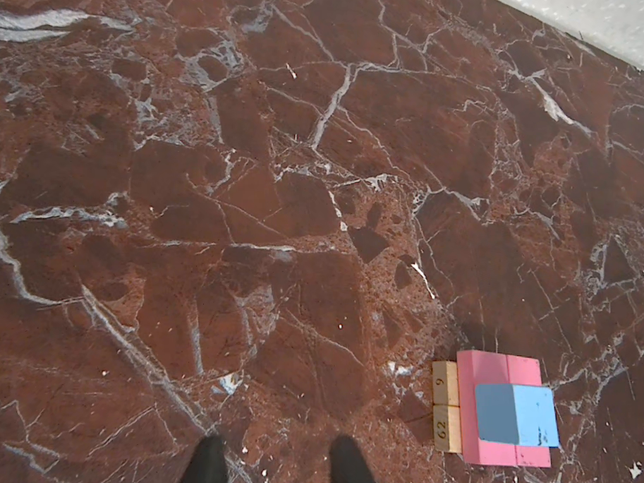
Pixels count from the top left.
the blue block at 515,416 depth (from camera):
25.8 cm
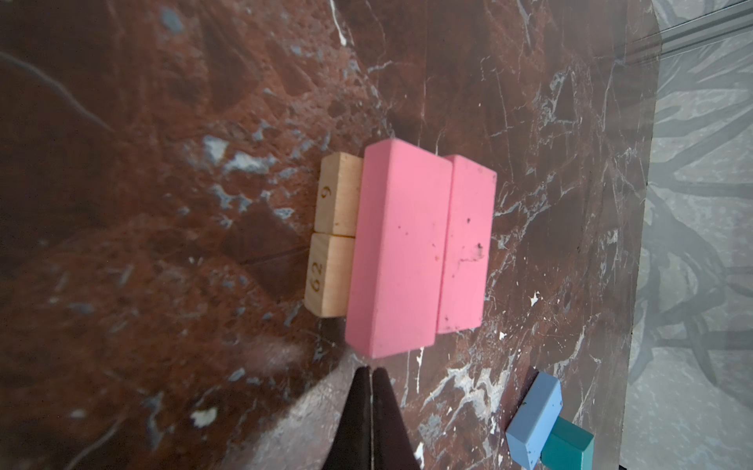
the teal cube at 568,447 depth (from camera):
21.9 cm
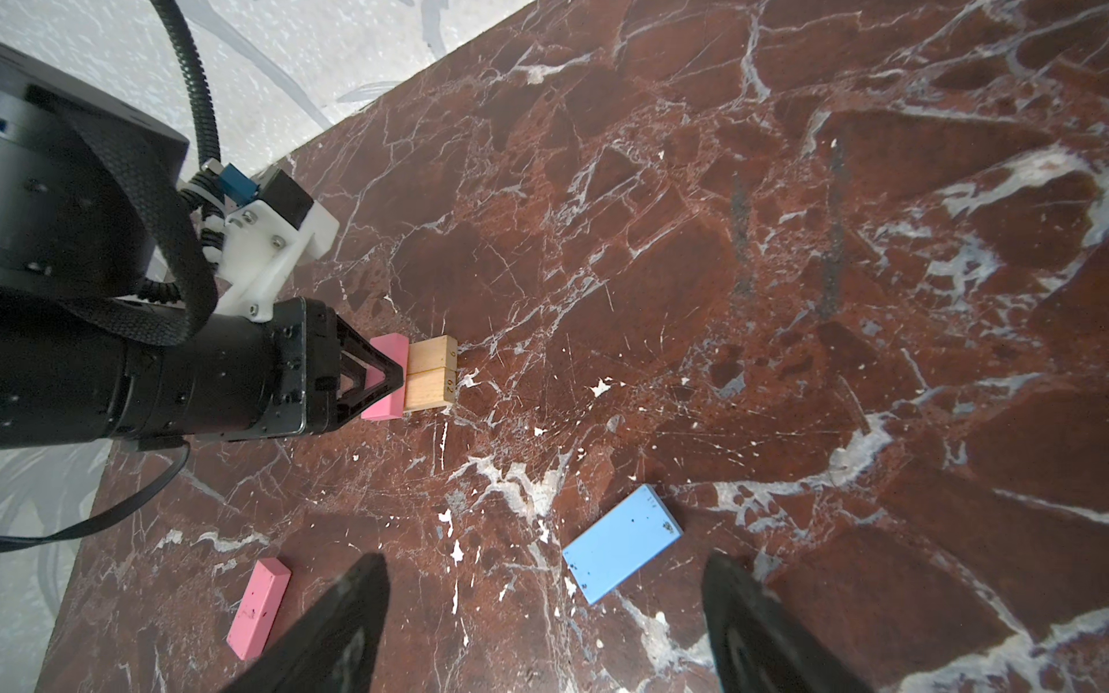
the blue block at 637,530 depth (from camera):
20.6 cm
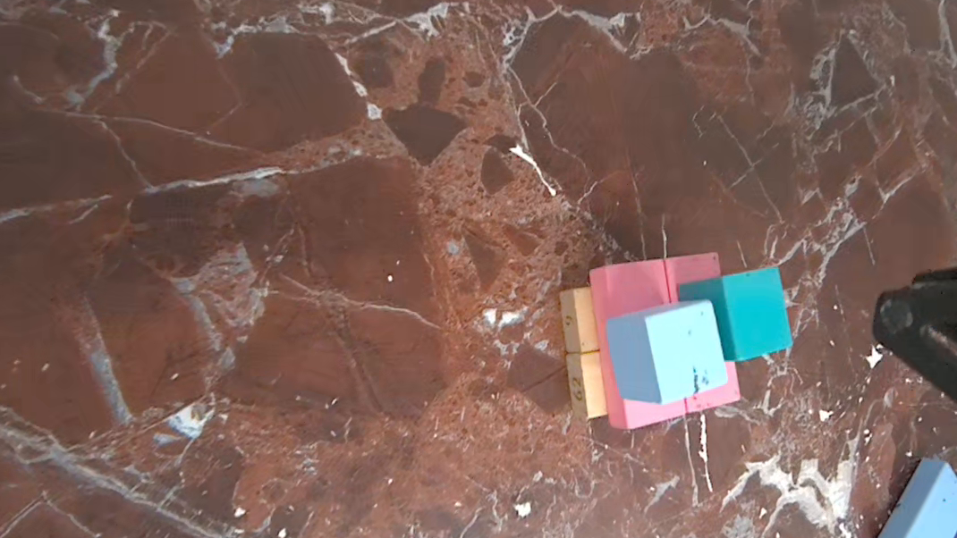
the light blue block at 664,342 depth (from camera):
21.1 cm
